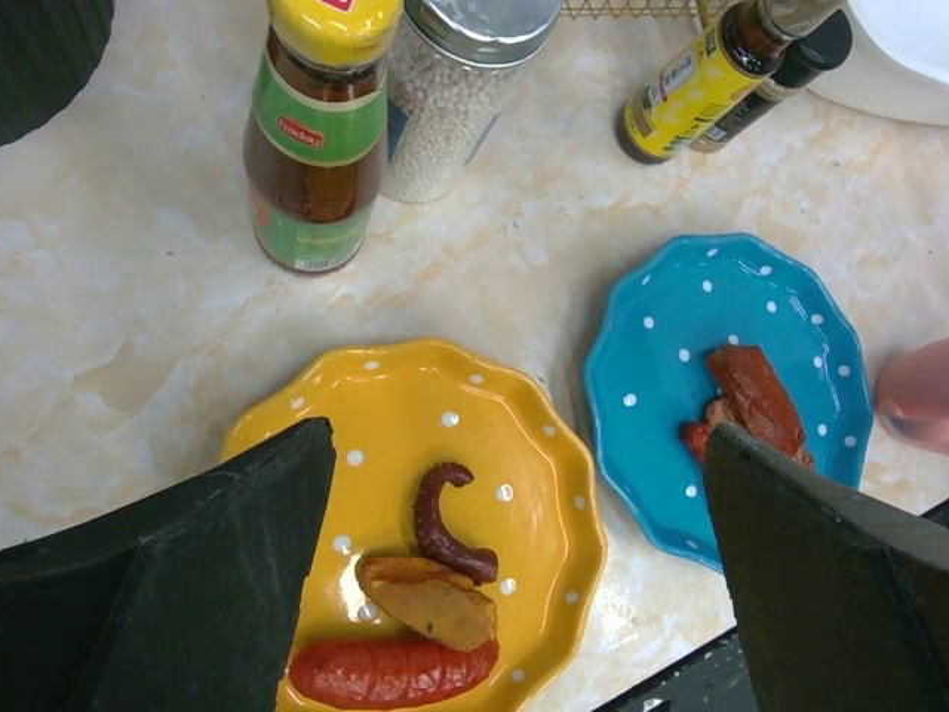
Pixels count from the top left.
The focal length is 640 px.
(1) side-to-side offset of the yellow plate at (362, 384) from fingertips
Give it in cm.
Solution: left by 7.4
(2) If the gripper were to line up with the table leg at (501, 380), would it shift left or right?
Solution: Table leg not visible.
